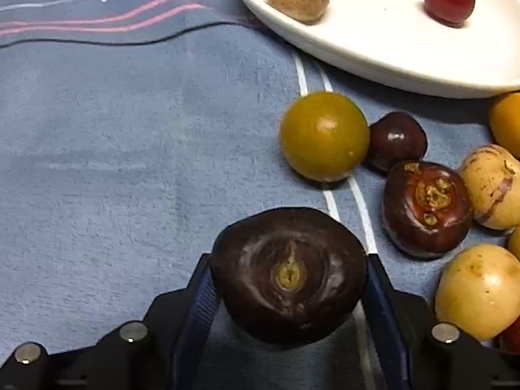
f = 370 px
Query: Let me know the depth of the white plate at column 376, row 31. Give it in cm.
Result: 24.0cm
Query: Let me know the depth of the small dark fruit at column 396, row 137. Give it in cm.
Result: 16.1cm
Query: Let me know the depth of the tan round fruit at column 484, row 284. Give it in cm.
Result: 11.1cm
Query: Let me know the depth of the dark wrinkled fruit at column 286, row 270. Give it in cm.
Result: 10.4cm
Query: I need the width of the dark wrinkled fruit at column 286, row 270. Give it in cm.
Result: 4.5cm
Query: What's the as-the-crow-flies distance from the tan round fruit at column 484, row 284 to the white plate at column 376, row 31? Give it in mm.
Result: 187mm
